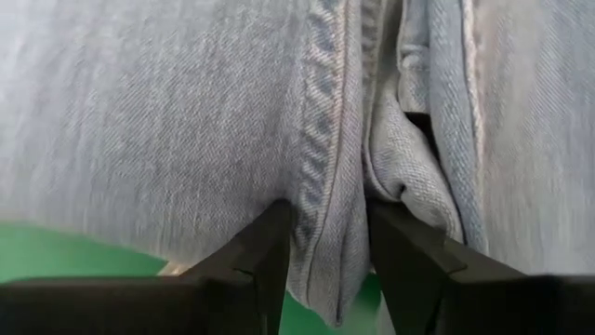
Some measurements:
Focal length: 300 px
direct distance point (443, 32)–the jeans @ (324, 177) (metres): 0.054
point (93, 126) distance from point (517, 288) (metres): 0.125
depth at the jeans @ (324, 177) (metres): 0.094
